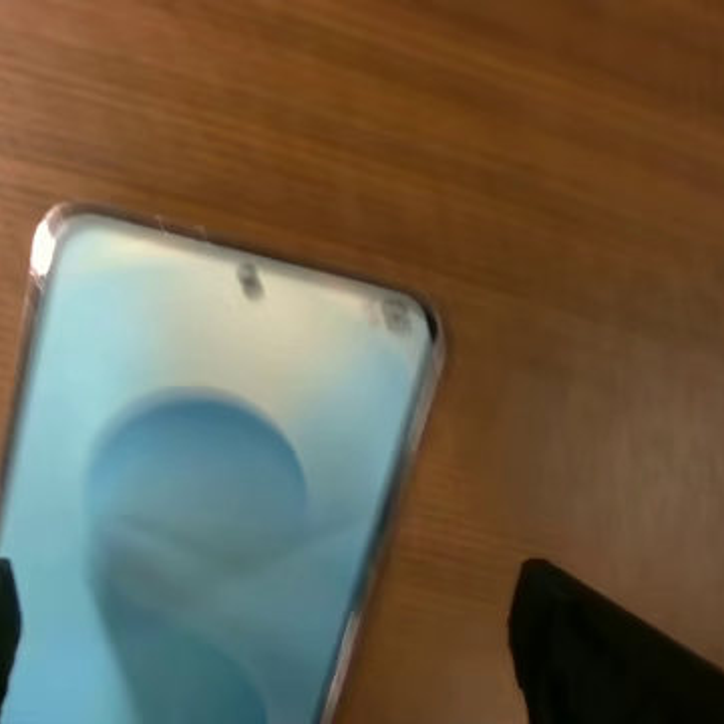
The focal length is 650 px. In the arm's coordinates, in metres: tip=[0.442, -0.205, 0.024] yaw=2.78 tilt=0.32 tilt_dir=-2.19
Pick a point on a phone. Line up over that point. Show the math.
Phone: pixel (212, 463)
Where the gripper would land: (253, 511)
Offset right in the image ≈ -0.008 m
Offset up in the image ≈ 0.010 m
Image right, in the arm's axes = (cos(yaw), sin(yaw)) = (cos(2.78), sin(2.78)) = (-0.935, 0.354)
Image up, in the arm's axes = (-sin(yaw), cos(yaw)) = (-0.354, -0.935)
Move = offset right × image right + offset up × image up = -0.008 × (-0.935, 0.354) + 0.010 × (-0.354, -0.935) = (0.004, -0.012) m
Goal = tip + move = (0.442, -0.205) + (0.004, -0.012) = (0.446, -0.217) m
Distance to move = √(0.004² + (-0.012)²) = 0.013 m
Lined up to begin with (within 0.02 m)? 0.013 < 0.02, so yes
